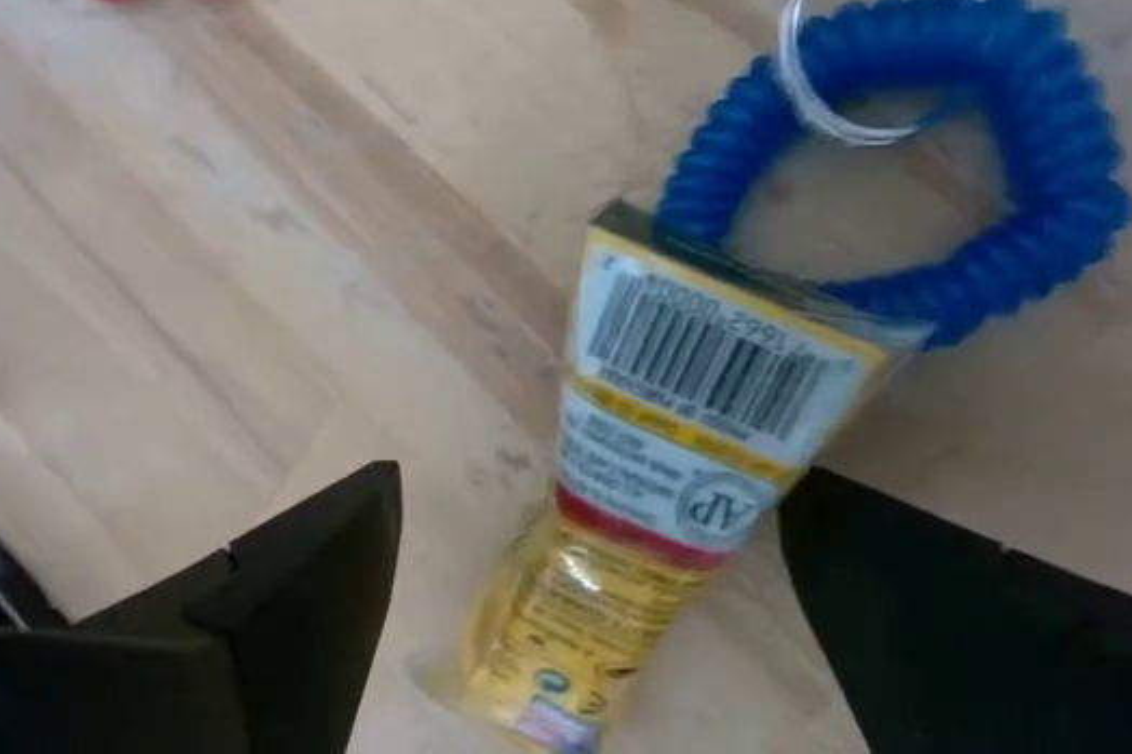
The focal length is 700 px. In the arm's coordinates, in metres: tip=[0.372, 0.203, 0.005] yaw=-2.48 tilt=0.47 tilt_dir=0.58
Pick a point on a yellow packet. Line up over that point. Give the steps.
Yellow packet: pixel (659, 463)
Spot straight below the gripper: (590, 487)
Gap right in the picture: about 0.016 m
Gap up in the picture: about 0.016 m
Picture right, in the arm's axes = (cos(yaw), sin(yaw)) = (cos(-2.48), sin(-2.48)) = (-0.789, -0.614)
Picture up, in the arm's axes = (-sin(yaw), cos(yaw)) = (0.614, -0.789)
Move = gap right * picture right + gap up * picture up = 0.016 * (-0.789, -0.614) + 0.016 * (0.614, -0.789) = (-0.003, -0.022) m
Goal = tip + move = (0.372, 0.203) + (-0.003, -0.022) = (0.369, 0.181) m
Length of the move = sqrt((-0.003)^2 + (-0.022)^2) = 0.022 m
Already lined up (within 0.02 m)? 0.022 >= 0.02, so no
